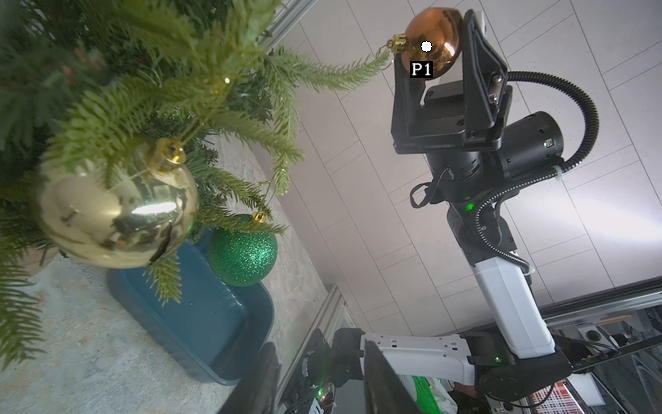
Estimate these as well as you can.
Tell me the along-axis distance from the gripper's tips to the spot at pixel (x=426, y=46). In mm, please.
About 170 millimetres.

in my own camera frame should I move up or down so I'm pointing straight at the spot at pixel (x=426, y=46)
Go up.

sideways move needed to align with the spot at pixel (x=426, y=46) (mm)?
Probably 88 millimetres to the right.

